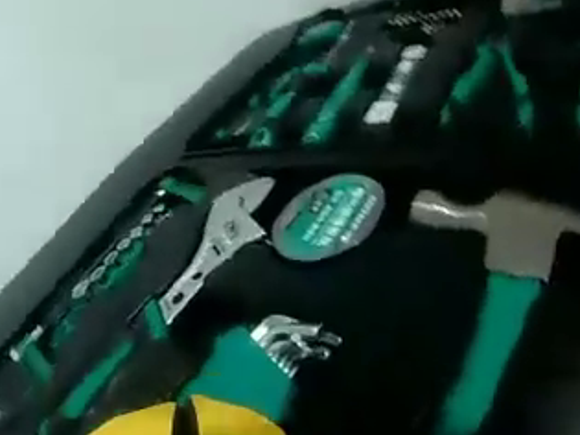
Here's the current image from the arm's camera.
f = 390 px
1. Which of these is closer to the viewer: the surface at x=315, y=82 or the round green tape measure @ x=326, y=214?
A: the round green tape measure @ x=326, y=214 B: the surface at x=315, y=82
A
2. Depth to the surface at x=63, y=382, please.
A: 436 millimeters B: 166 millimeters C: 269 millimeters
B
3. depth check: the surface at x=387, y=323 vs the surface at x=137, y=347, which is farther
A: the surface at x=387, y=323 B: the surface at x=137, y=347
B
